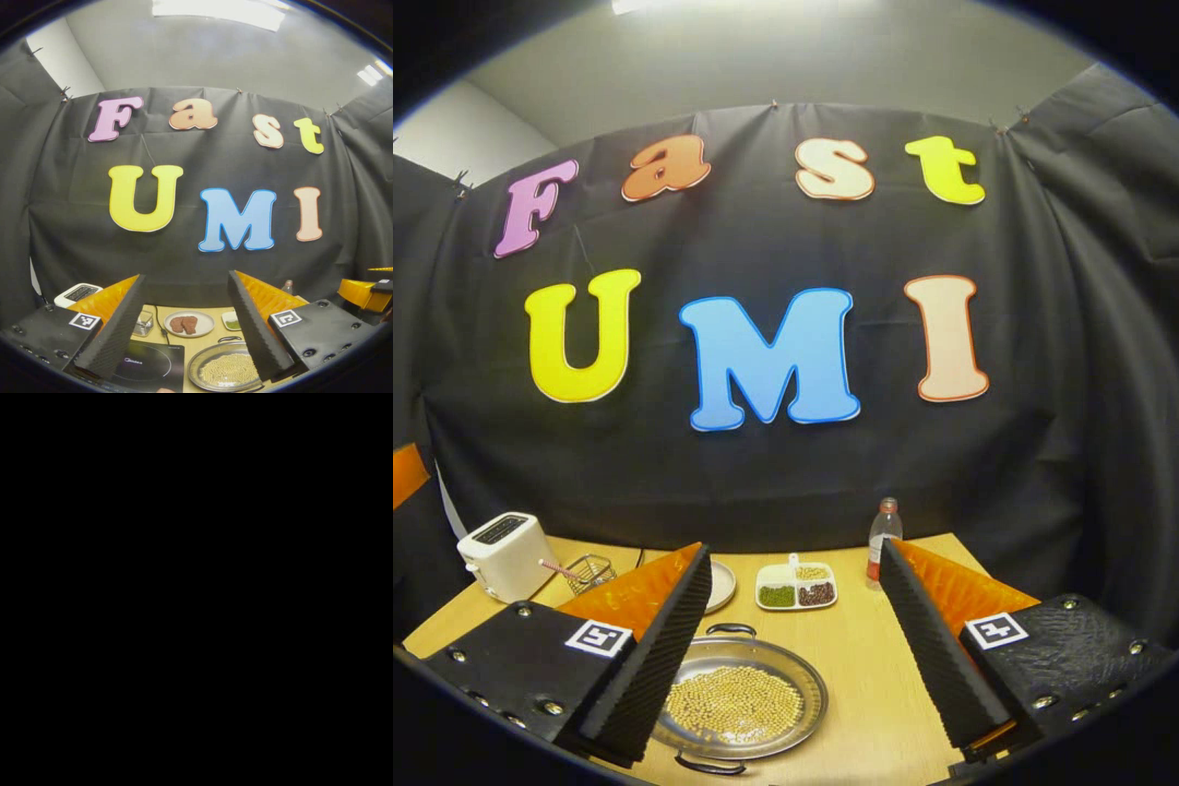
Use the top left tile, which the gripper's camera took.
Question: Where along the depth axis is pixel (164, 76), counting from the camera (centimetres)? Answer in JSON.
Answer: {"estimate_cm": 201.8}

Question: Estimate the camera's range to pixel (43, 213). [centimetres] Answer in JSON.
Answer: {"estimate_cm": 67.4}

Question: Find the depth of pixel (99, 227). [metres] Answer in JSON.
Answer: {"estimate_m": 0.719}

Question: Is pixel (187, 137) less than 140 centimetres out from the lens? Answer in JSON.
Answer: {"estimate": true}

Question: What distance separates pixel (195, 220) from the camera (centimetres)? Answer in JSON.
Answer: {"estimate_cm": 77.2}

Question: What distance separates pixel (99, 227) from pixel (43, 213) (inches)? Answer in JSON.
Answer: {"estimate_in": 15.2}

